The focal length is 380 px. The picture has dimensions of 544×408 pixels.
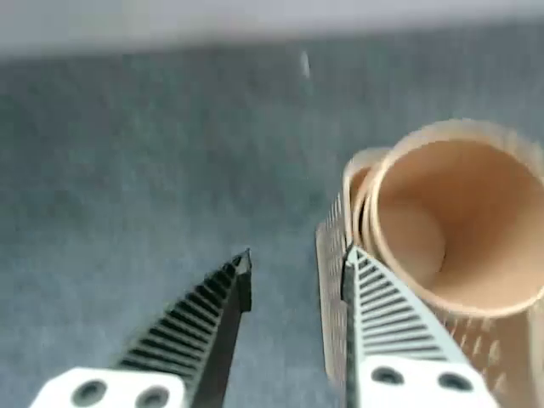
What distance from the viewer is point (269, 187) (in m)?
0.360

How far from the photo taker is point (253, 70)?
1.358ft

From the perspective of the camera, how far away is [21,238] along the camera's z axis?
13.84 inches

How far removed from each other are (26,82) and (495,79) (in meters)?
0.497

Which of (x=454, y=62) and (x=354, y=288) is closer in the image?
(x=354, y=288)

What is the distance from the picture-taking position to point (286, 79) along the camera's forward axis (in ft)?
1.339

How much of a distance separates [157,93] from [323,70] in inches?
6.99

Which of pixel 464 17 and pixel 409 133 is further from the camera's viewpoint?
pixel 464 17

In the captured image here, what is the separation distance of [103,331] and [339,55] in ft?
1.168

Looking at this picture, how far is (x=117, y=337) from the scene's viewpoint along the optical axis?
32.0 cm

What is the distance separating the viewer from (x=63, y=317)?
0.327 metres

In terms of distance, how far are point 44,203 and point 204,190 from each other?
0.151 metres

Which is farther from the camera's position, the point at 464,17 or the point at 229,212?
the point at 464,17

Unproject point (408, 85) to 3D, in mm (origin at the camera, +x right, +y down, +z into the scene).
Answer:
(143, -124, 401)

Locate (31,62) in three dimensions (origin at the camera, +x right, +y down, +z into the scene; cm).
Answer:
(-26.6, -15.7, 42.6)

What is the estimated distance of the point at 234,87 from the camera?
0.406 m

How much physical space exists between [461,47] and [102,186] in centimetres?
40.2

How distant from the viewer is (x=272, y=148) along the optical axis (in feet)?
1.237

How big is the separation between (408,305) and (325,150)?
290 millimetres

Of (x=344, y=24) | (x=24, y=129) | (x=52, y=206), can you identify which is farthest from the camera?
(x=344, y=24)

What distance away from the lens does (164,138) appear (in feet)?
1.263

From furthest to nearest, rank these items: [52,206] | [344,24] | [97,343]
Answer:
[344,24]
[52,206]
[97,343]

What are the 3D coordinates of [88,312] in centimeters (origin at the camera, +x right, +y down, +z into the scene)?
(-15.5, 9.2, 32.7)
